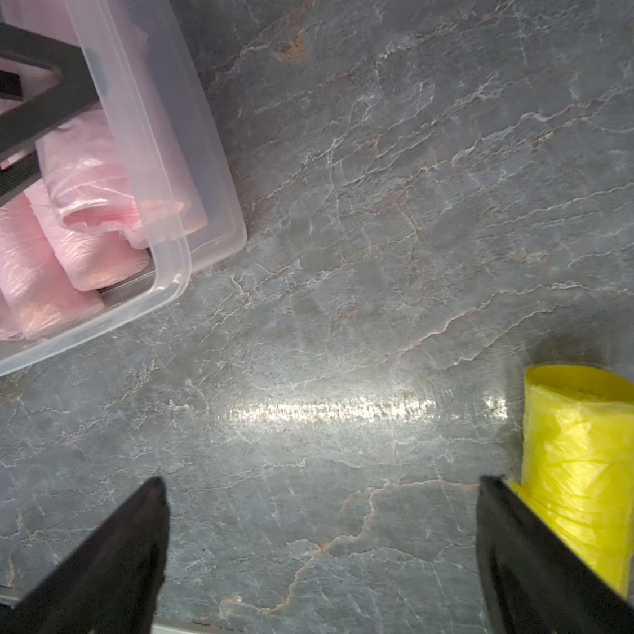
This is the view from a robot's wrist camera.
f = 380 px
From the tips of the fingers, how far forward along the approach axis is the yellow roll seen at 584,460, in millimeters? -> 56mm.
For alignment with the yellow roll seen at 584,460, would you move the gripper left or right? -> Right.
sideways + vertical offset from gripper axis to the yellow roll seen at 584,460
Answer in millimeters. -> Right by 117mm / down by 51mm.
